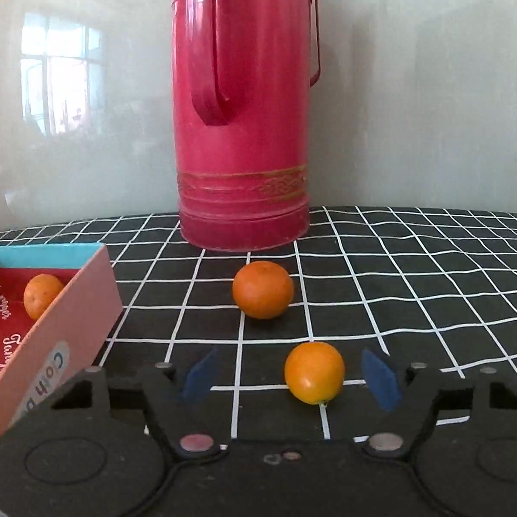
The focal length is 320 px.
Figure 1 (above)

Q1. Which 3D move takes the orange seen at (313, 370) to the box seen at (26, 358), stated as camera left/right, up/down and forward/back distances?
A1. 13.6 cm to the left, 0.7 cm up and 4.3 cm back

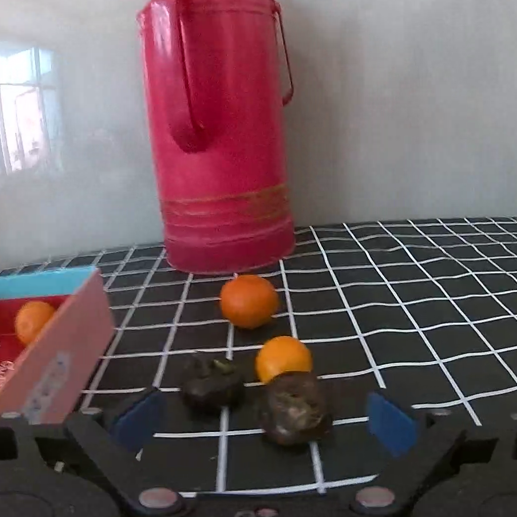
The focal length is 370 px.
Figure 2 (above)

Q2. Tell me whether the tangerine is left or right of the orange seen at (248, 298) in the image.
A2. left

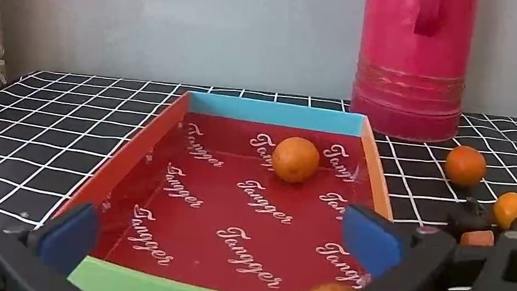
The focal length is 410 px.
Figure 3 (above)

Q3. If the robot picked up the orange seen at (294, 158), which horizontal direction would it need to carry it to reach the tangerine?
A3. right

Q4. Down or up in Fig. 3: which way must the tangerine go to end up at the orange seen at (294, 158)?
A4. up

